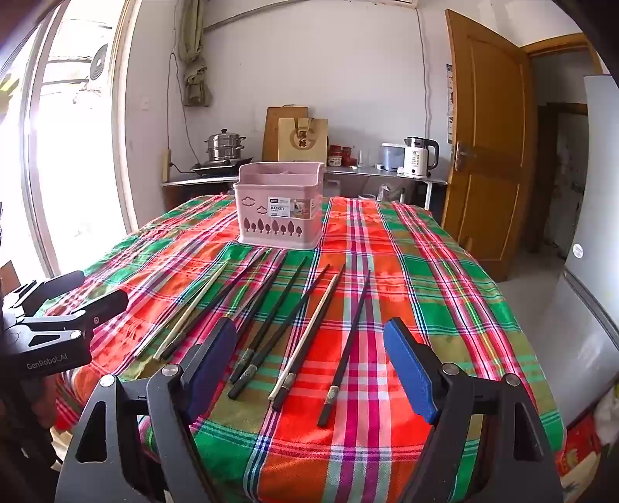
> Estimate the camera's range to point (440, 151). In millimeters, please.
1482 mm
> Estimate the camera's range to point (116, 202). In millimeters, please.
1120 mm
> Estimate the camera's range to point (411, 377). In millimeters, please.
76 mm
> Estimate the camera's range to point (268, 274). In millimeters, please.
335 mm
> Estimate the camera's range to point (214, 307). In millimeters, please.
269 mm
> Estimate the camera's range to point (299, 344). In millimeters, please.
219 mm
